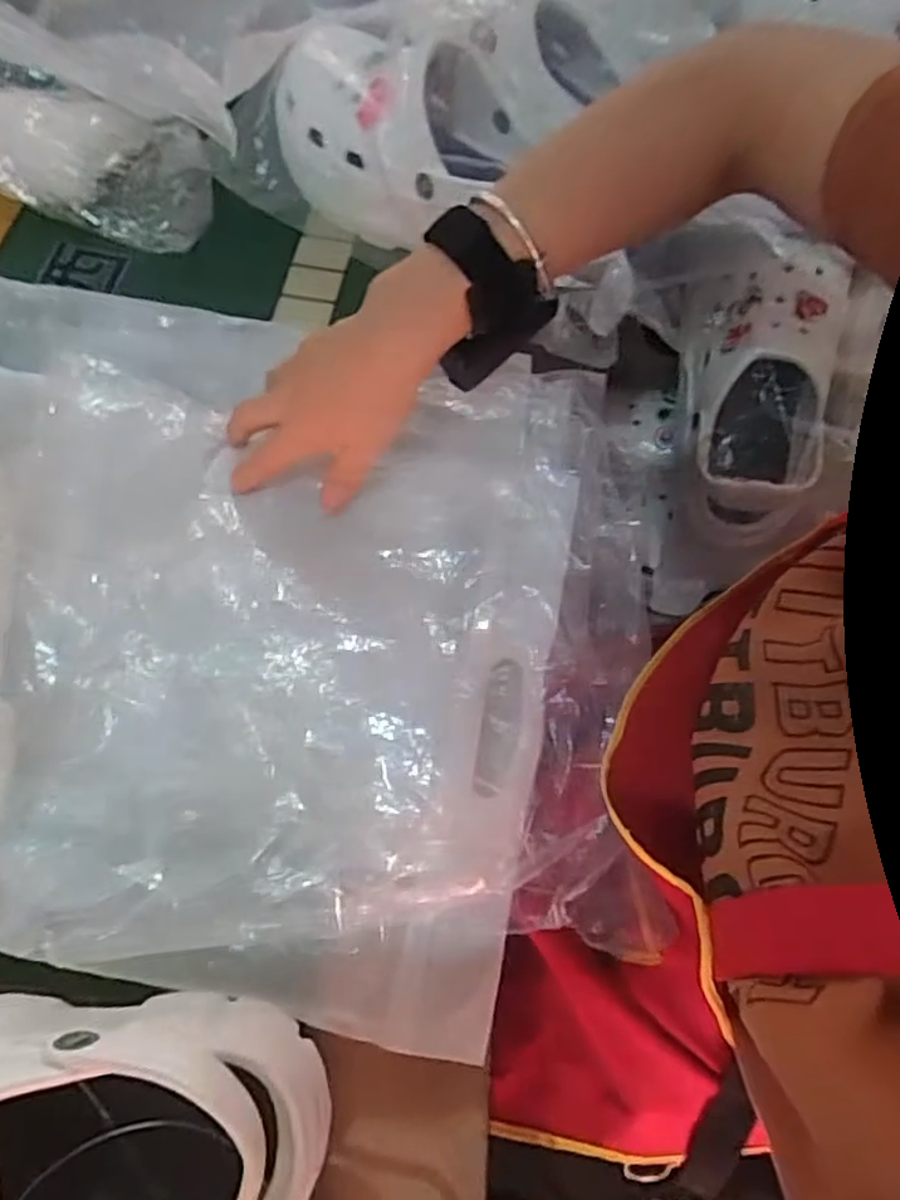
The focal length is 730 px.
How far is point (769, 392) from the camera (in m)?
0.545
